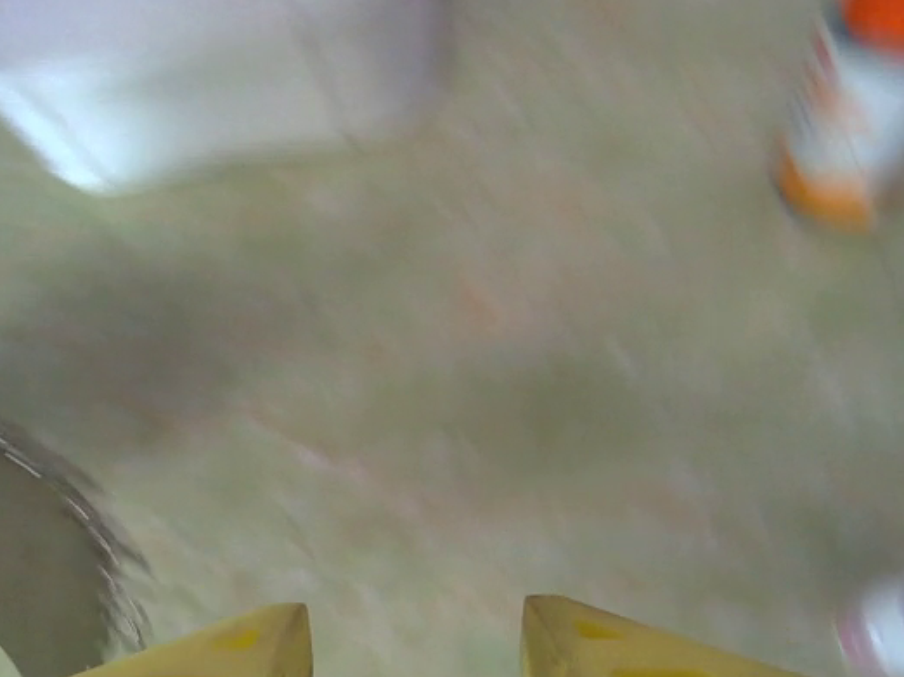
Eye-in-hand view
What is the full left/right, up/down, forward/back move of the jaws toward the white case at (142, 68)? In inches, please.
Left 5.2 in, then up 2.7 in, then forward 11.8 in.
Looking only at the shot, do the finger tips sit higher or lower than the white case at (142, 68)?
Lower.
